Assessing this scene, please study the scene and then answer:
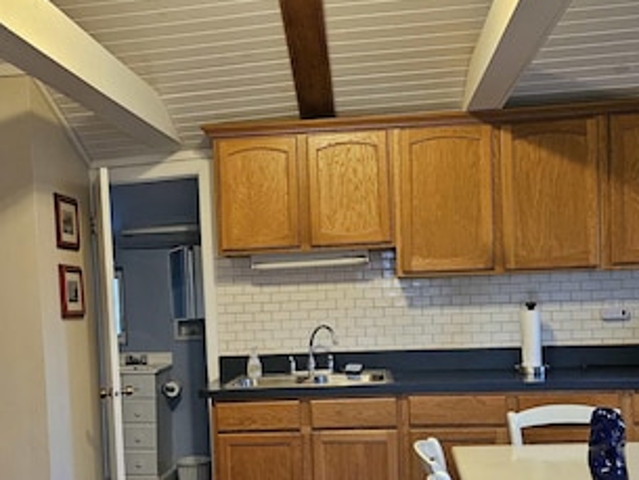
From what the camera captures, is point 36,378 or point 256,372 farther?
point 256,372

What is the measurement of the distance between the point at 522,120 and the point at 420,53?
2.22ft

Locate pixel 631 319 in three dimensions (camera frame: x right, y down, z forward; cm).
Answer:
(167, 44, 435)

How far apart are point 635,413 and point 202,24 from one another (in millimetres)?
2648

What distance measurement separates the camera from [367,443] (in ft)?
12.5

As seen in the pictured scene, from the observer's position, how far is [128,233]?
578cm

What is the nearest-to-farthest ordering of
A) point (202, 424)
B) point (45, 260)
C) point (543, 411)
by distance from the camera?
point (543, 411) → point (45, 260) → point (202, 424)

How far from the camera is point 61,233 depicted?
155 inches

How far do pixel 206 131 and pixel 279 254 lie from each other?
759mm

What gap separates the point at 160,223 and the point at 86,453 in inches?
88.3

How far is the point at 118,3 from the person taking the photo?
11.3 ft

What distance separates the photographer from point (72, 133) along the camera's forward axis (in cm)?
425

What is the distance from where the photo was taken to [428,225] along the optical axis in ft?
13.6

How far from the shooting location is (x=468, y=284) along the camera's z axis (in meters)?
4.42

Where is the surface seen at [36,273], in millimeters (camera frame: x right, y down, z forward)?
(-1307, 157, 3640)

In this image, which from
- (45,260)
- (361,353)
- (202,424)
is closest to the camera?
(45,260)

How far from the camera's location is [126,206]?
588cm

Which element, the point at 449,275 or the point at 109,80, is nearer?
the point at 109,80

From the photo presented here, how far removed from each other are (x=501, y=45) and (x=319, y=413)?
1861mm

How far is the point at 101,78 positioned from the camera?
10.7ft

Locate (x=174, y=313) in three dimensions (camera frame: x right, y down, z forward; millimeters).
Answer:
(-1069, 545, 5828)

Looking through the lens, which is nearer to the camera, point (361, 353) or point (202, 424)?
point (361, 353)

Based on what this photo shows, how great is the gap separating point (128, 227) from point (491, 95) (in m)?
3.14
